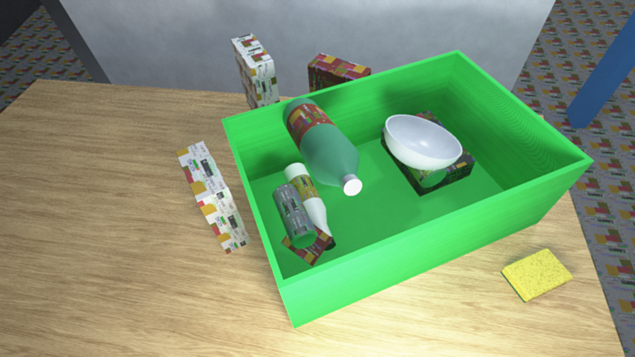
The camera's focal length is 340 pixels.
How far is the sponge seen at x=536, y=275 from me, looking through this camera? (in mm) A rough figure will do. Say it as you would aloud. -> Six hundred eighty-eight millimetres.
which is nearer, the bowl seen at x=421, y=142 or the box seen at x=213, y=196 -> The box.
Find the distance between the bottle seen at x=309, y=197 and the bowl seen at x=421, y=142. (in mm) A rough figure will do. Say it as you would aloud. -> Two hundred eighty-four millimetres.
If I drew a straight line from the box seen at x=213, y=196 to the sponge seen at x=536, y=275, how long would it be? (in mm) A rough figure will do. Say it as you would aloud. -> Six hundred fifty-two millimetres.
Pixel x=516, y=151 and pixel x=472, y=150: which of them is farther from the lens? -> Pixel x=472, y=150.
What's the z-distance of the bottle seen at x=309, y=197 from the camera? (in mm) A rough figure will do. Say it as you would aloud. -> Seven hundred eighty-nine millimetres.
